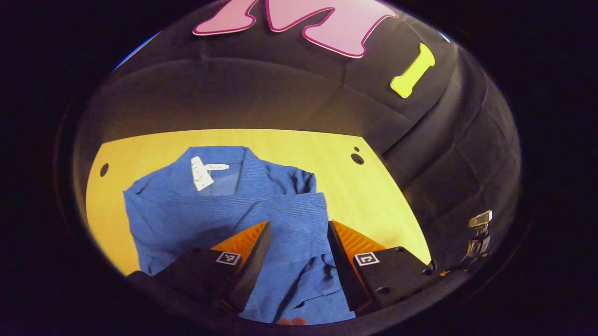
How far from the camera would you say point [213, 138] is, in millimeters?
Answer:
312 millimeters
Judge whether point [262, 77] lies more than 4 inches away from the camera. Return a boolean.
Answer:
True
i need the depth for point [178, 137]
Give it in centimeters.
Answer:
27.0 centimeters
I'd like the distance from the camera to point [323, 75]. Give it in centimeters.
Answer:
25.3 centimeters
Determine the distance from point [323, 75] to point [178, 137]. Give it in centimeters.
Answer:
37.6 centimeters
